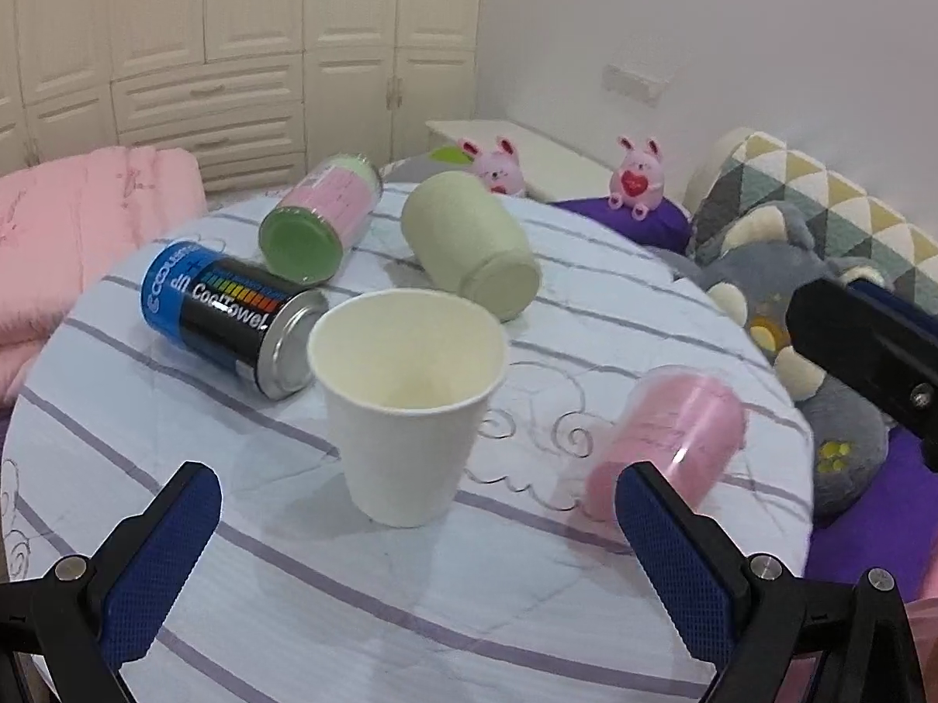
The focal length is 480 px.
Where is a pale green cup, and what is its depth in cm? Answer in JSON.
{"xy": [462, 232], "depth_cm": 31.4}
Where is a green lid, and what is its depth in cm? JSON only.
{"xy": [302, 246], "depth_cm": 33.3}
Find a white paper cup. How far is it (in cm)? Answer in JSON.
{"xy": [410, 369], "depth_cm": 20.6}
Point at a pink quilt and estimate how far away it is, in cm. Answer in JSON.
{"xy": [18, 261], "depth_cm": 65.8}
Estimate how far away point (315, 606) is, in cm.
16.8
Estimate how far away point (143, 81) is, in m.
1.451
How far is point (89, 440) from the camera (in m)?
0.220
